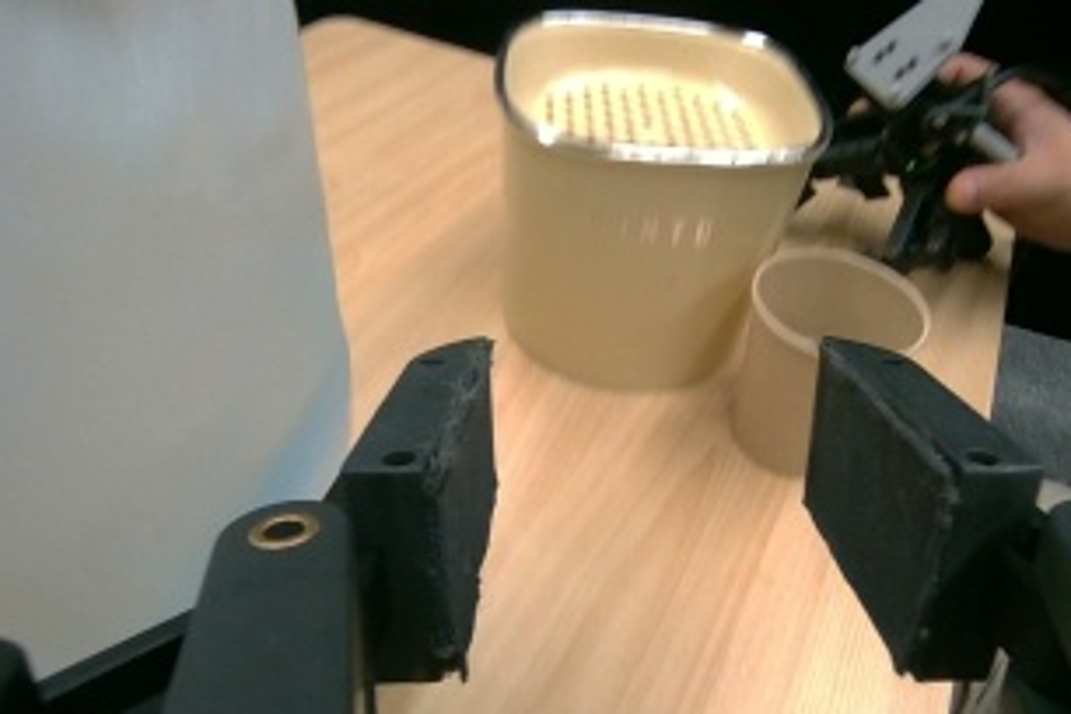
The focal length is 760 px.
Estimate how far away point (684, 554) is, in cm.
32.0
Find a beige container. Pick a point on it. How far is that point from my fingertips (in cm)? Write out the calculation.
Where the fingertips would meet: at (670, 434), depth ≈ 11.2 cm
Beige container: at (642, 218), depth ≈ 30.9 cm
Ahead = object depth - fingertip depth = 30.9 - 11.2 = 19.7 cm
Right of the fingertips ≈ 0.6 cm
Down from the fingertips ≈ -8.4 cm
Distance = √(ahead² + right² + down²) = √(19.7² + 0.6² + (-8.4)²) = 21.4 cm
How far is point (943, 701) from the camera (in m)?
0.29
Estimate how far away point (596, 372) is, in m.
0.38
